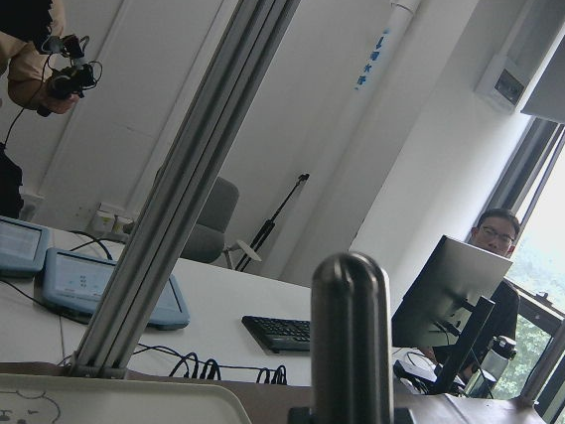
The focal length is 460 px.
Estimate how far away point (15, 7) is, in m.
0.94
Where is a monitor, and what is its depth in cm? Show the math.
Pixel: (462, 272)
Opposite edges: (415, 346), (478, 248)
Apparent size = √((478 - 415)² + (346 - 248)²) = 117 px
True size ≈ 31.5 cm
Distance from the camera = focal length × true size / apparent size = 460 × 31.5 / 117 = 123.8 cm
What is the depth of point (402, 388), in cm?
110.6
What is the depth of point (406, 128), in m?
2.48
